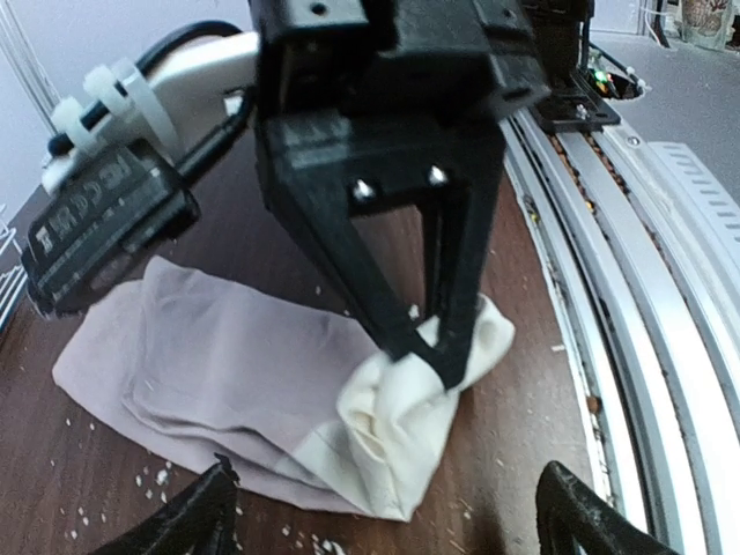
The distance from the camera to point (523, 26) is 74 mm.
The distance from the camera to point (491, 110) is 90 mm.
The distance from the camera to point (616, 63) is 322 mm.
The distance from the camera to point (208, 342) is 184 mm.
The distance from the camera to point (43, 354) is 215 mm.
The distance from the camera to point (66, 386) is 191 mm.
